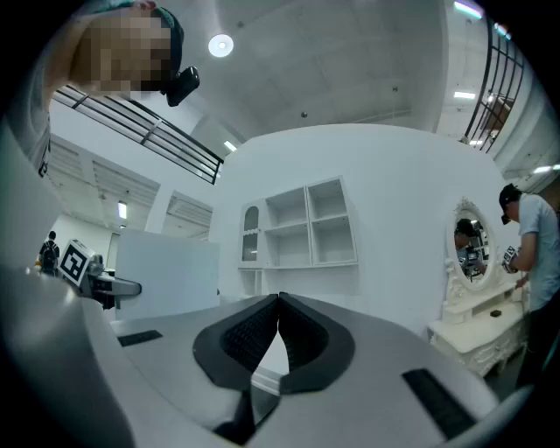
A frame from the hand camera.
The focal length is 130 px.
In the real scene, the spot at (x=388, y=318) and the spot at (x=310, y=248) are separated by 80 cm, point to point.
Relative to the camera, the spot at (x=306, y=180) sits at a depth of 138 cm.
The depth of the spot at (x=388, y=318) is 68 cm.
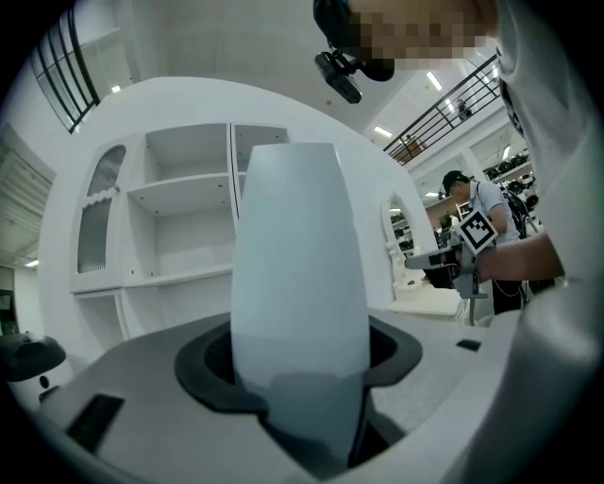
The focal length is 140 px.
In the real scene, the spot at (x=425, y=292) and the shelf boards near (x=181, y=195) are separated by 155 cm, point to point.
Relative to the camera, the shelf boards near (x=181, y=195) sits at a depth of 44 cm.
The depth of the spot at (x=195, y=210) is 57 cm.
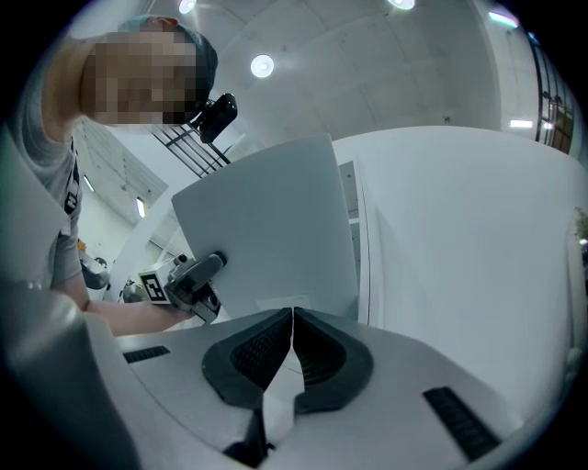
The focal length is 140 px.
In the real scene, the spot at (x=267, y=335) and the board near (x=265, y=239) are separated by 13 cm, point to point.
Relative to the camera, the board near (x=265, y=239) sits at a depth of 18 cm.
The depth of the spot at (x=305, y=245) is 18 cm.
